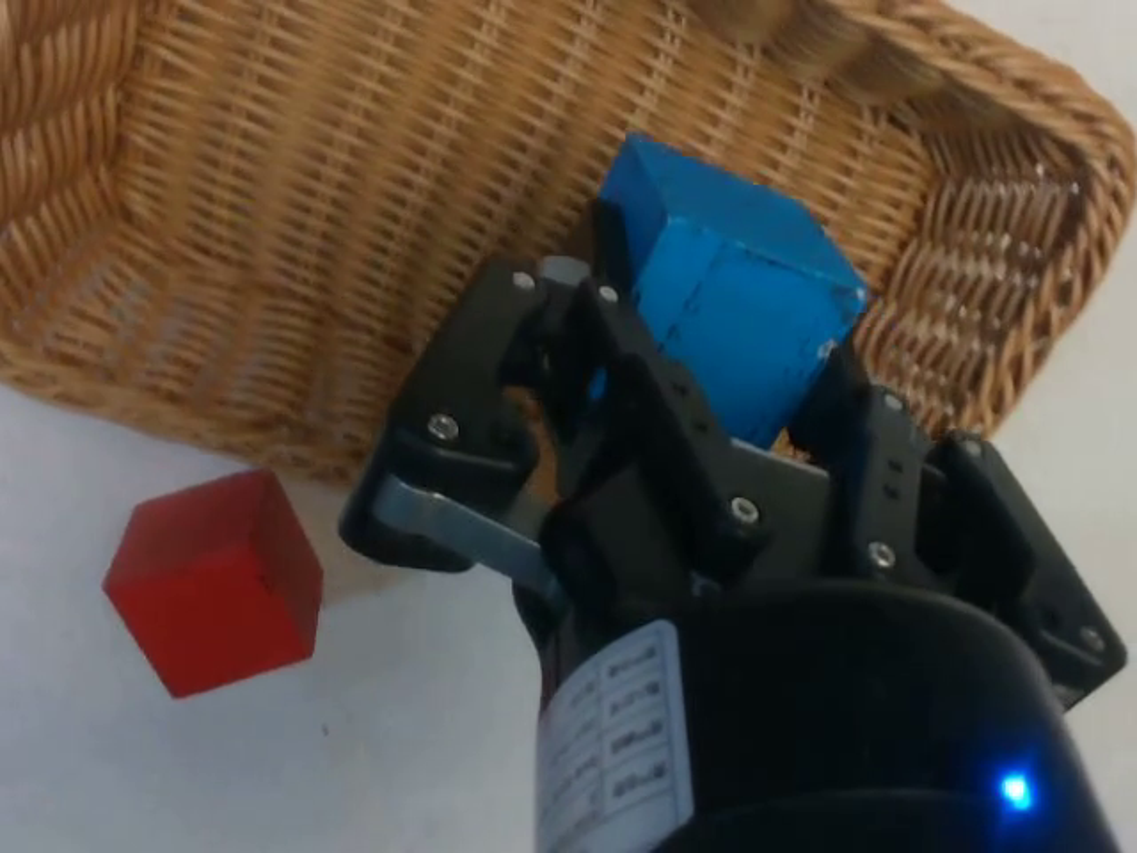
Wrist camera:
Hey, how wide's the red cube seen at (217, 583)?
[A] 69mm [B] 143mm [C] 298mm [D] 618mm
A
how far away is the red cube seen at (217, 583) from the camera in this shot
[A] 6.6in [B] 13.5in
B
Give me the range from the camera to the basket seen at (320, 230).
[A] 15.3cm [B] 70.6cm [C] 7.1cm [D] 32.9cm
D
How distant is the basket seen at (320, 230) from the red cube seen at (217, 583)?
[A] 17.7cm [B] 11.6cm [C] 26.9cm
B
